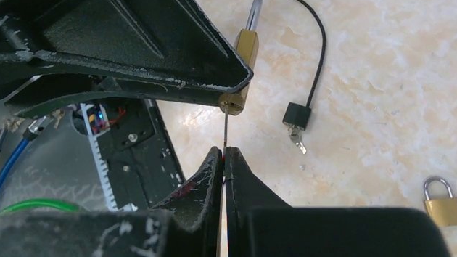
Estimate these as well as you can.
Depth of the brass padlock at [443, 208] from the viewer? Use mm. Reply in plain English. From where the picture was taken, the brass padlock at [443, 208] is about 369 millimetres away.
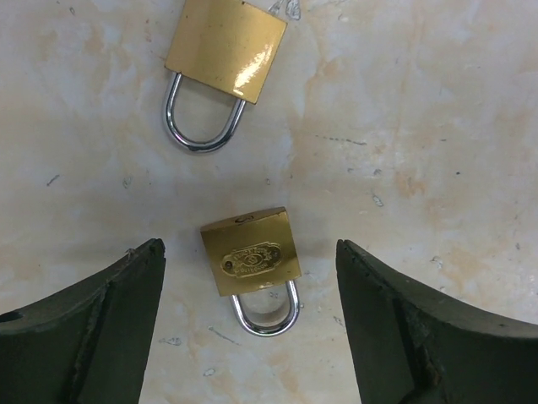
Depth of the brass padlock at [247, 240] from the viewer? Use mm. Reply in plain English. From where the picture was taken, the brass padlock at [247, 240] is about 150 millimetres away.
